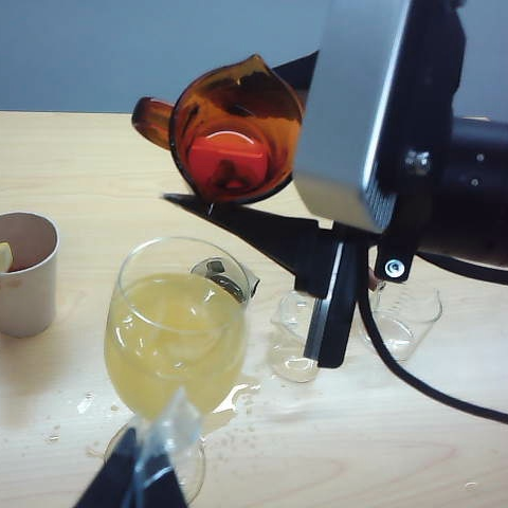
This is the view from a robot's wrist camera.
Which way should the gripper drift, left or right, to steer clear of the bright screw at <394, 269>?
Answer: left
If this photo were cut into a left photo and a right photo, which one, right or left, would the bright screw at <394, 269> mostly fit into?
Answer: right
